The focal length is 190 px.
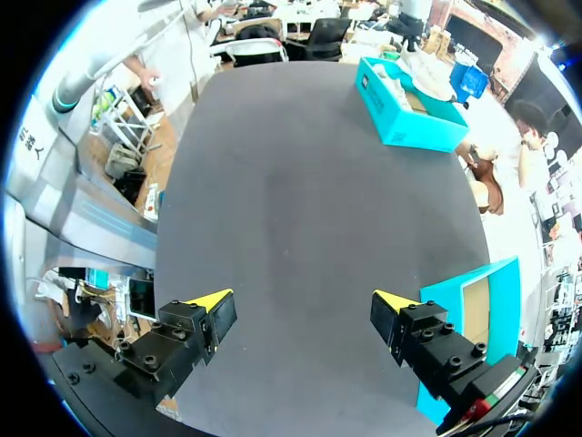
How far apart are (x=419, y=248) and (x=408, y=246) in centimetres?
3.3

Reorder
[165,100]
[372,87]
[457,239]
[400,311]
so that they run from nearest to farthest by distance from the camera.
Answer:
[400,311] → [457,239] → [372,87] → [165,100]

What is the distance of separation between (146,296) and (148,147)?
64.55 inches

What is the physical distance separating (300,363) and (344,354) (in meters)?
0.093

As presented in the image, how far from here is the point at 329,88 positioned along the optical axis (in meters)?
0.587

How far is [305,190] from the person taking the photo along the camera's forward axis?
17.44 inches

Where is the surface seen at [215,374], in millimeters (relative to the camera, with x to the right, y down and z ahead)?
(-198, 340, 298)

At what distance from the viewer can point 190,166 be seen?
1.534ft

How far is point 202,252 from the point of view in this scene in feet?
1.282

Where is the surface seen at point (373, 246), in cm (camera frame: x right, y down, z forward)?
(15.4, 4.9, 40.3)

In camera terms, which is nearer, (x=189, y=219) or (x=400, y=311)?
(x=400, y=311)

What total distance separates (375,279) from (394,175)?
279 millimetres

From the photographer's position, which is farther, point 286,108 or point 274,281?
point 286,108

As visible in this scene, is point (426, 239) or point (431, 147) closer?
point (426, 239)

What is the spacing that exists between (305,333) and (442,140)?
0.668 m

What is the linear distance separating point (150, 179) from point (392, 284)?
195.5 centimetres

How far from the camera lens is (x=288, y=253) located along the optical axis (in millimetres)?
396

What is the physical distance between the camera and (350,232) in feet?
1.354

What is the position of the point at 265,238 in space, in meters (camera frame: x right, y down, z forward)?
(-0.083, 0.032, 0.405)

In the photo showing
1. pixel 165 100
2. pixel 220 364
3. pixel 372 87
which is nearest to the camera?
pixel 220 364

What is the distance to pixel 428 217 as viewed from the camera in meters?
0.428

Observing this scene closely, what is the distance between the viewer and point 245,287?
371 mm

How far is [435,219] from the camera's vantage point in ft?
1.399
